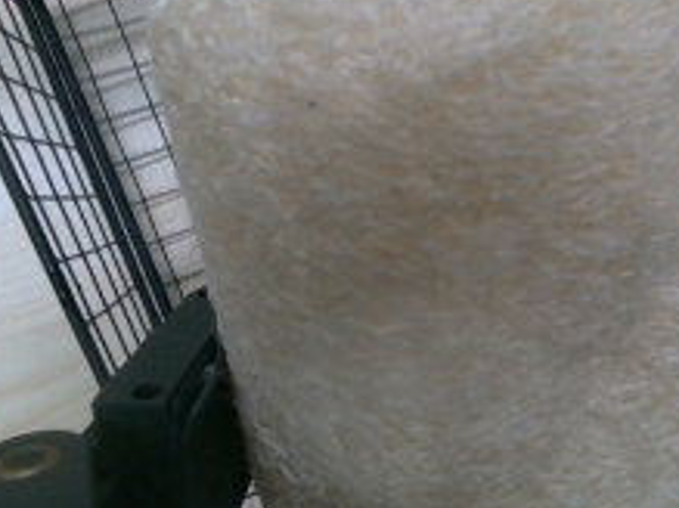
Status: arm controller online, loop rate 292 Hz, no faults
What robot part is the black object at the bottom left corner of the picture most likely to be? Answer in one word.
Gripper

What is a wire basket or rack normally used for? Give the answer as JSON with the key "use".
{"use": "holding or storing items"}

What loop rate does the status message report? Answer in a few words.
292 Hz

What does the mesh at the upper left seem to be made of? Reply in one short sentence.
It seems to be made of dark-coated metal wire.

What's the depth to the cream fuzzy cloth at (479, 289)? In cm, please.
About 5.5 centimeters

